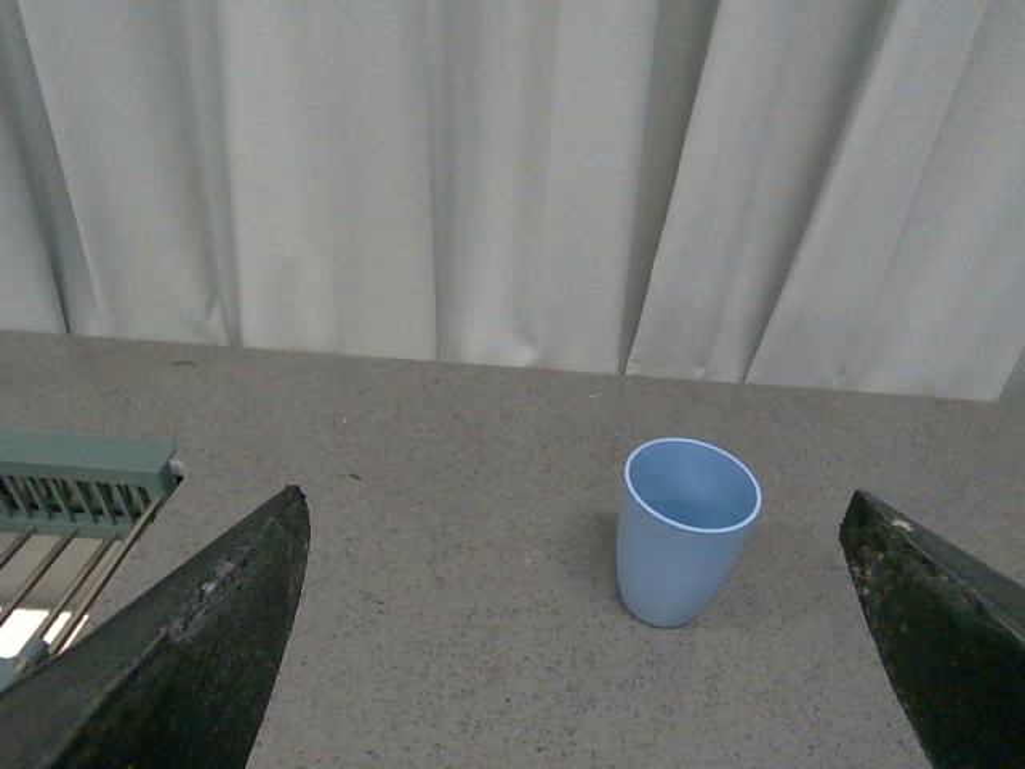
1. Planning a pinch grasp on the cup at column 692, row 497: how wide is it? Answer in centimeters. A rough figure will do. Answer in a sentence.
In reality, the cup at column 692, row 497 is 7 centimeters wide.
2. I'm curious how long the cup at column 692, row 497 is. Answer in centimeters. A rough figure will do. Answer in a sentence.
The longest visible dimension of the cup at column 692, row 497 is 12 centimeters.
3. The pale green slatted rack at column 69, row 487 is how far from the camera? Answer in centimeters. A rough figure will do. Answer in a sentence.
The pale green slatted rack at column 69, row 487 is at a depth of 49 centimeters.
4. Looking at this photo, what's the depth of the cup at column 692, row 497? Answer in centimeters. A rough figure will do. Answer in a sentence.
The picture puts the cup at column 692, row 497 at a depth of 42 centimeters.
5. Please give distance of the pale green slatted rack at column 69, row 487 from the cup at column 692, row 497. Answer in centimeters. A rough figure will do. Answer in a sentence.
The real-world distance between the pale green slatted rack at column 69, row 487 and the cup at column 692, row 497 is approximately 46 centimeters.
